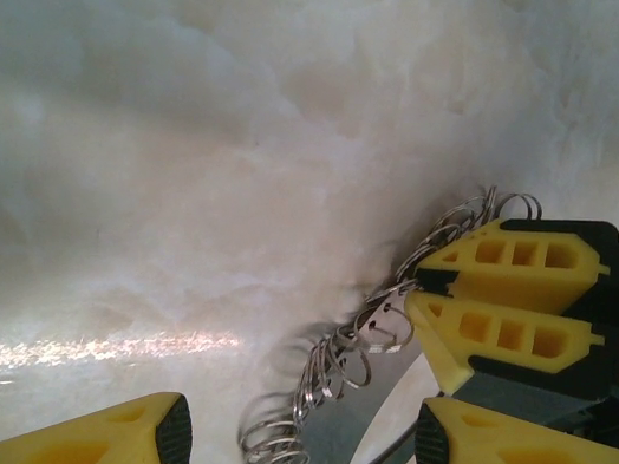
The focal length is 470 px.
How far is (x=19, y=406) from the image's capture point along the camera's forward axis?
0.11 m

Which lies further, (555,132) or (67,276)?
(555,132)

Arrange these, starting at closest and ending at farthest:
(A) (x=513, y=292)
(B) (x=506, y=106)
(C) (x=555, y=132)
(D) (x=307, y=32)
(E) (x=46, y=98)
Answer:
(E) (x=46, y=98)
(D) (x=307, y=32)
(A) (x=513, y=292)
(B) (x=506, y=106)
(C) (x=555, y=132)

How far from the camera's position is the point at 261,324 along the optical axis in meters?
0.15

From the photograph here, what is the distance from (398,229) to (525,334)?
60 mm

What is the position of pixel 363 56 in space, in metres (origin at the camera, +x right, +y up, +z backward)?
(0.017, 0.054, -0.146)

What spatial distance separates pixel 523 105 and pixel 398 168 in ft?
0.27

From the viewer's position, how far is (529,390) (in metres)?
0.14

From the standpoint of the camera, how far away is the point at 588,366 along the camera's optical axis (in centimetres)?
13.7

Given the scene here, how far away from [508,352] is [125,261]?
119 mm

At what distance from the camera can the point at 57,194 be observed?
0.10m

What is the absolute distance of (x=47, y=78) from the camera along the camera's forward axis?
96 mm

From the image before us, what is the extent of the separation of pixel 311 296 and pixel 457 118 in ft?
0.30

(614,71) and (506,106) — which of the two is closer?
(506,106)

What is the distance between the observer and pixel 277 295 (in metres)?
0.16

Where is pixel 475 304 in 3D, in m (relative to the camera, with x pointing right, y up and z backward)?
(0.059, -0.026, -0.164)

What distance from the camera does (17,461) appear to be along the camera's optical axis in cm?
6.3
